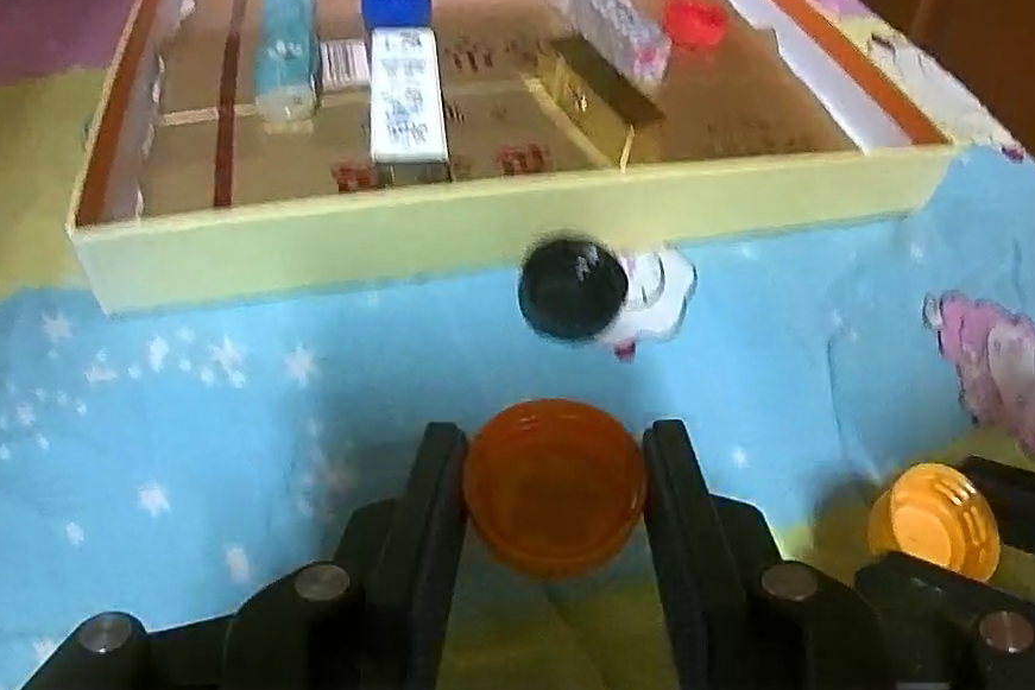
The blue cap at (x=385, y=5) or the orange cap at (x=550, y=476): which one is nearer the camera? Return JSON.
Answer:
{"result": "orange cap"}
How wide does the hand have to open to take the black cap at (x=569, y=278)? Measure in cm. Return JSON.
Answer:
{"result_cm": 2.9}
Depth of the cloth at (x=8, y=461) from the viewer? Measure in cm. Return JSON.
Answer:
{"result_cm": 14.1}
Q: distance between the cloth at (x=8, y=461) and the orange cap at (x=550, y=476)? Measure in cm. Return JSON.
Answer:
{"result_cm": 14.1}
